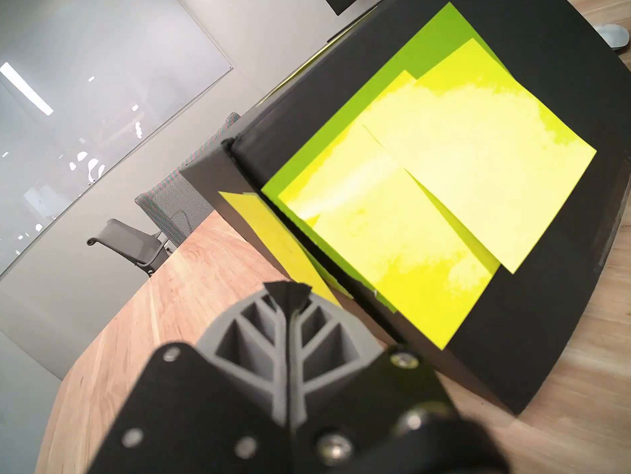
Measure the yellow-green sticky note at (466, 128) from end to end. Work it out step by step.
Physical size ≈ 7.5 cm
Edge pixels: (417, 80), (555, 214)
Size in the image = √((555 − 417)² + (214 − 80)²) = 192 px
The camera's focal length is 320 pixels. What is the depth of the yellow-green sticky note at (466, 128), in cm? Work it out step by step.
Distance = focal length × physical size ÷ size in the image = 320 × 7.5 ÷ 192 = 12.5 cm
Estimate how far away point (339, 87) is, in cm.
12.4
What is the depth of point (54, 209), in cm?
221.9
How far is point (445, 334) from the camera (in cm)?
10.6
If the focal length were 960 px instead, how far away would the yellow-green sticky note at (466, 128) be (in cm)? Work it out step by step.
Distance = focal length × physical size ÷ size in the image = 960 × 7.5 ÷ 192 = 37.5 cm
